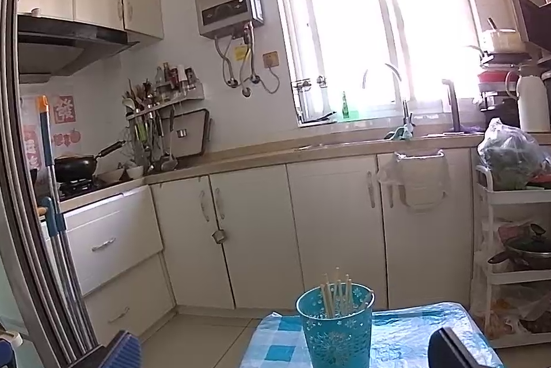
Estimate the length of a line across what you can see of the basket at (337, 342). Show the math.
Physical span ~ 10.6 cm
Edge pixels: (306, 340), (371, 335)
Span in the image = sqrt((371 - 306)**2 + (340 - 335)**2) = 65 px
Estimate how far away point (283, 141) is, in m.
1.927
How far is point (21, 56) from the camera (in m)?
1.144
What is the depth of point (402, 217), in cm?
132.1
